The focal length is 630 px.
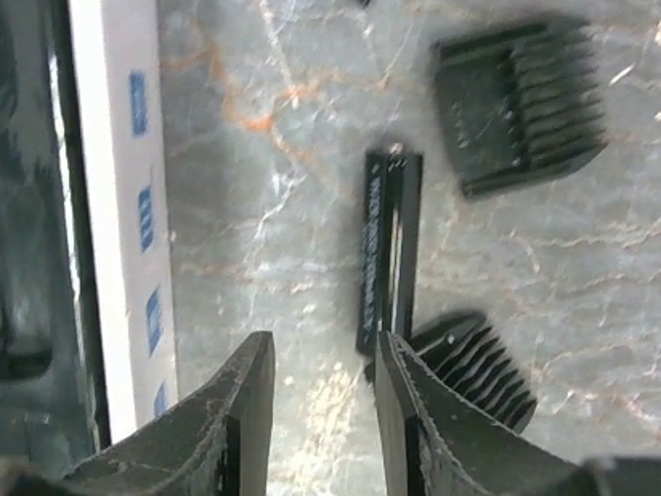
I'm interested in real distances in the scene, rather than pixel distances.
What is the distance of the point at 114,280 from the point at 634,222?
16.5 cm

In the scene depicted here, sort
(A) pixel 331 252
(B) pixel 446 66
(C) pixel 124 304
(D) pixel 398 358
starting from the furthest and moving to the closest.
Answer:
1. (A) pixel 331 252
2. (B) pixel 446 66
3. (C) pixel 124 304
4. (D) pixel 398 358

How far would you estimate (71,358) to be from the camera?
0.154 m

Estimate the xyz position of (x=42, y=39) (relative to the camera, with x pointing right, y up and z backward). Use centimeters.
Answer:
(-6.2, 4.5, -13.6)

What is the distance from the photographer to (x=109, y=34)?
0.447 ft

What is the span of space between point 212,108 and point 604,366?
16.1 cm

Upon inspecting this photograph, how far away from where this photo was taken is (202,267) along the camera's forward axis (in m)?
0.206

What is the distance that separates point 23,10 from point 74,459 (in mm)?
110

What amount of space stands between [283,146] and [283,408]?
91 mm

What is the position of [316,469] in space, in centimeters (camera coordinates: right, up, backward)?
(-0.5, -8.0, -22.6)

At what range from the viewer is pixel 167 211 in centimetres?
19.9

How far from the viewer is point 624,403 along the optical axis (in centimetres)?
22.5

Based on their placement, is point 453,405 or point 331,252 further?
point 331,252

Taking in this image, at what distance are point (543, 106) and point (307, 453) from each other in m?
0.141

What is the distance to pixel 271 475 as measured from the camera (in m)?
0.225

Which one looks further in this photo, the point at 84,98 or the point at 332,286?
the point at 332,286

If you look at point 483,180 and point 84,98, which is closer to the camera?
point 84,98

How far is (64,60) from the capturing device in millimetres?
135

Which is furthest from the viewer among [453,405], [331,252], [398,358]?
[331,252]

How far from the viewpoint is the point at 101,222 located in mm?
141

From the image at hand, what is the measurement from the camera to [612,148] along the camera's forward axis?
0.664ft

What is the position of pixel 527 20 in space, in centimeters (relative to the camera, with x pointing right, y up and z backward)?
(5.9, 6.9, -19.0)

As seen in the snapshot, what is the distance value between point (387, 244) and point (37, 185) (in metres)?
0.102
